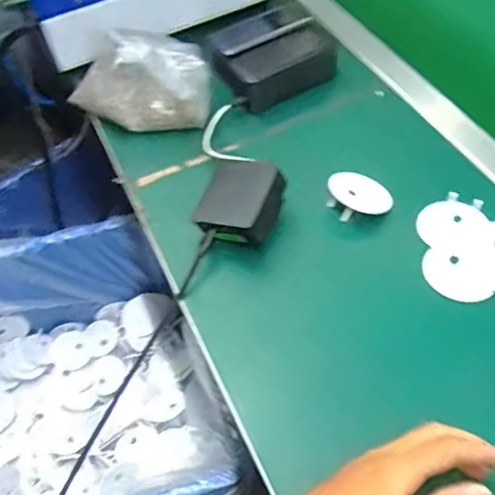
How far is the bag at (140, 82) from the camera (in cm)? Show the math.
Endpoints: (69, 97), (211, 97)
Real span ≈ 16.6 cm
Span in the image = 211 − 69 = 142 px
Focal length ≈ 550 px
Distance from the camera = focal length × real span / span in the image = 550 × 16.6 / 142 = 64.3 cm
